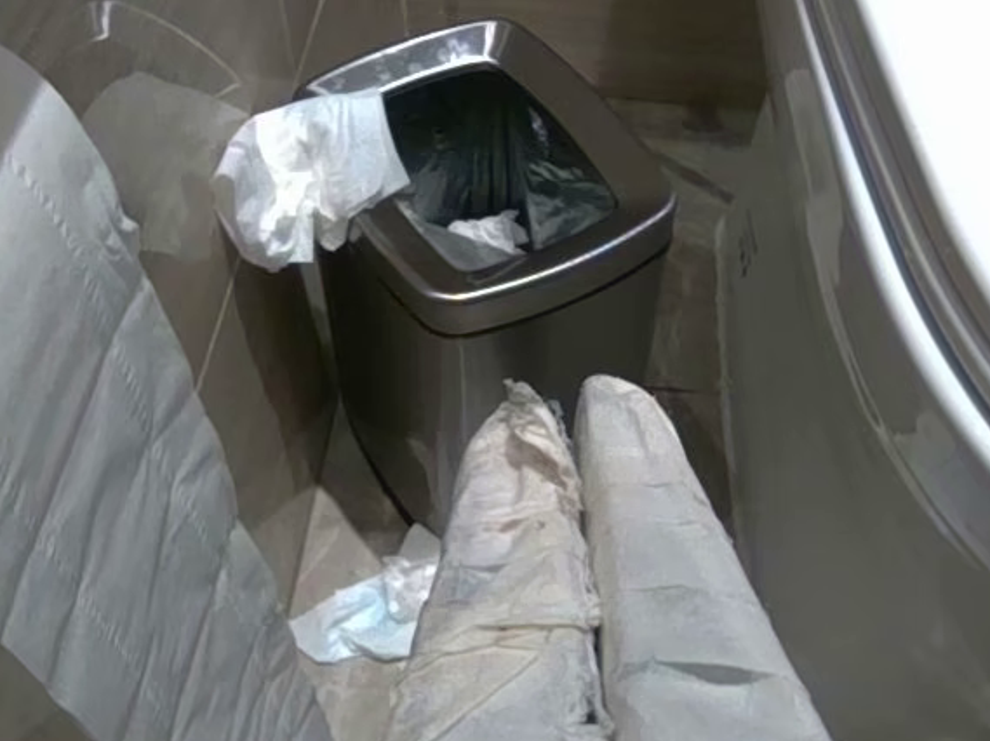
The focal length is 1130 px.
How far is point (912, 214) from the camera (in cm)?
42.0
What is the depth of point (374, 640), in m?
0.78
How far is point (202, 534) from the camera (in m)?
0.32
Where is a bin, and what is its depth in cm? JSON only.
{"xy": [448, 322], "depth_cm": 61.1}
